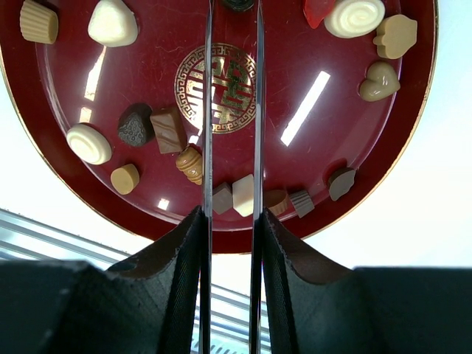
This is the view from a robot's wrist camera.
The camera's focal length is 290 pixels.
Tell me whether the jaws would still fall short of the plate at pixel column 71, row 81 once pushed 60 mm along their axis. Return JSON.

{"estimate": true}

Relative to the gripper, how far over to the left or right is the plate, in mm? Return JSON. Use signs: + is right.

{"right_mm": -127}

What distance along the pointing axis separates the jaws from the gold emblem, in mm? Return JSON.

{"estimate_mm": 121}

